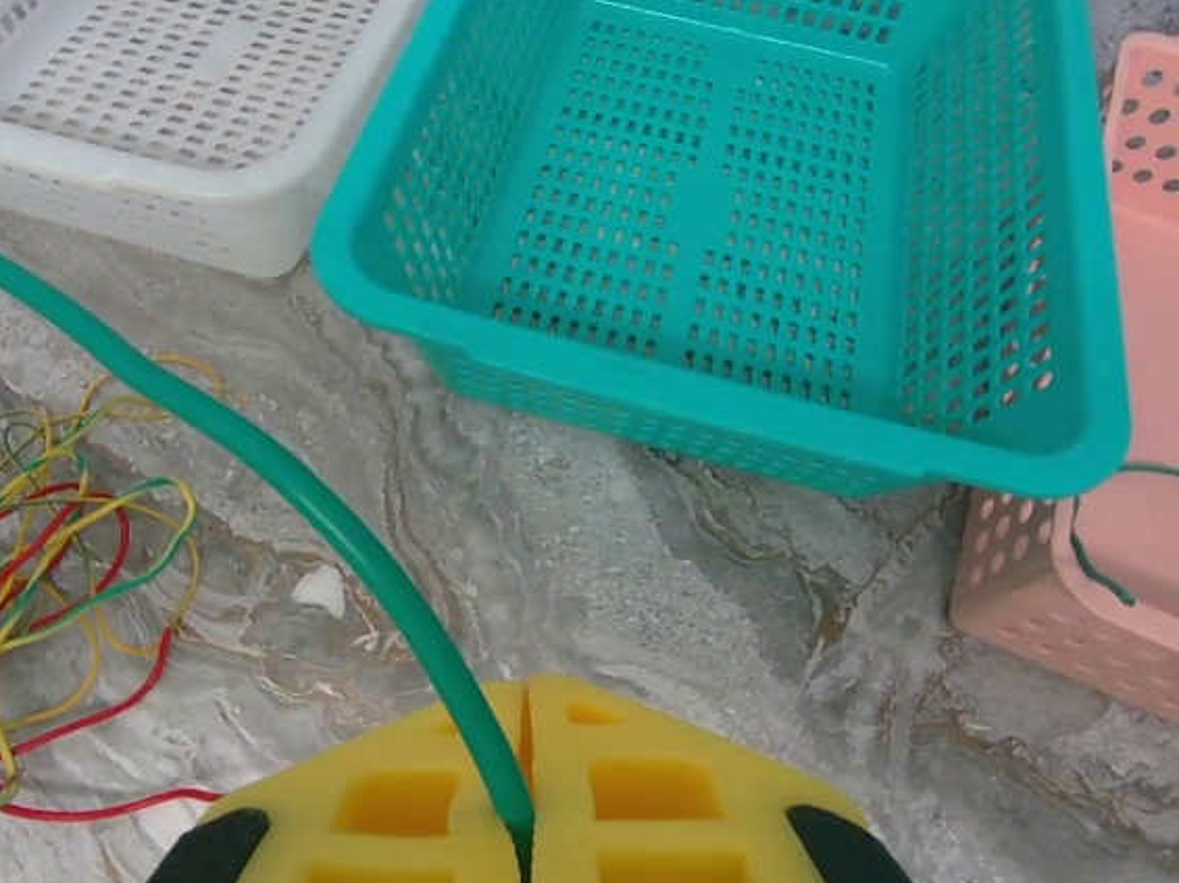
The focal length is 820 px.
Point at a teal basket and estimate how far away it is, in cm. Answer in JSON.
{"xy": [717, 186], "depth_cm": 41.9}
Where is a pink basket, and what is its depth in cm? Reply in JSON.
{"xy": [1023, 596], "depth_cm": 26.9}
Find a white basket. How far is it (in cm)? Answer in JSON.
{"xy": [159, 78], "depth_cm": 43.2}
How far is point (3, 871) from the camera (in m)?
0.27
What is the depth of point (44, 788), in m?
0.28
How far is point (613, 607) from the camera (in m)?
0.32
